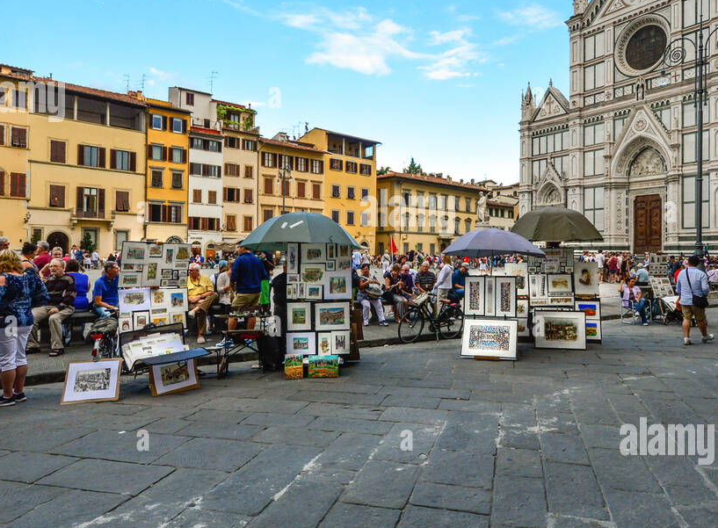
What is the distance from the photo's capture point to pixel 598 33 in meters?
37.0

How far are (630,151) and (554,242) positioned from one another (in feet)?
98.1

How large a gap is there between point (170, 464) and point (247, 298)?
207 inches

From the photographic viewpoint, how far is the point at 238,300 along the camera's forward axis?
9.32 metres

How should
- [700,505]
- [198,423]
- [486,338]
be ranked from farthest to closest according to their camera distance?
[486,338] → [198,423] → [700,505]

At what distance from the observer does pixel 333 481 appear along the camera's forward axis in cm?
370

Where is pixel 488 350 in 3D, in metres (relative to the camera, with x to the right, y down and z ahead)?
(2.12, 1.41, 8.38)

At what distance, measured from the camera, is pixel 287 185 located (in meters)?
40.7

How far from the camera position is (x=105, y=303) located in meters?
8.69

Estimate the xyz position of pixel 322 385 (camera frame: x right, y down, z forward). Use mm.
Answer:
(-435, 1548, 6810)

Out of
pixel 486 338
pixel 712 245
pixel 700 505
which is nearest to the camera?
pixel 700 505

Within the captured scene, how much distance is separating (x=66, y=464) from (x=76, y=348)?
18.8ft

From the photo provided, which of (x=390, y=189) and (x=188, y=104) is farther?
(x=390, y=189)

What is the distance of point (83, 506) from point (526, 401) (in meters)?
4.27

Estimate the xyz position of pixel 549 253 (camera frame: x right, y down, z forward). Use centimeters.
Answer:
(387, -21, 1027)

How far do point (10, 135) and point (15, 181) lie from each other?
2426 millimetres

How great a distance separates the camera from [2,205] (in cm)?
2948

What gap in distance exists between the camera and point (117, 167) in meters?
33.1

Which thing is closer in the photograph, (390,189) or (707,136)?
(707,136)

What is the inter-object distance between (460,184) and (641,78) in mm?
20039

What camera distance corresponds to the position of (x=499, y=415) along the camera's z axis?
207 inches

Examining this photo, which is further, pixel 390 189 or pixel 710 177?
pixel 390 189

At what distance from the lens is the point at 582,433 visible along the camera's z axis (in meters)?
4.64
